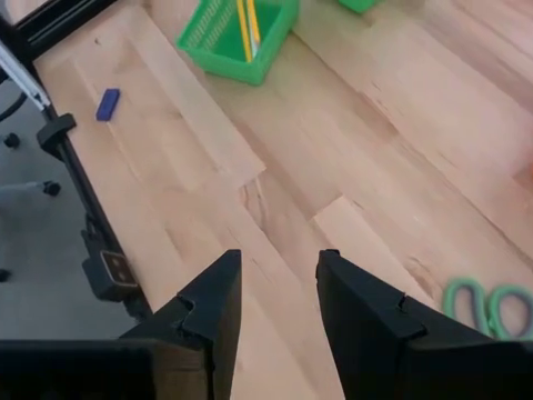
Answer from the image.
With the camera's rightward direction counted as positive, is the sideways correction the gripper needs to line up with the green-handled scissors positive or negative?
Positive
To back off from the green-handled scissors, should the gripper head right or left in the camera's view?
Left
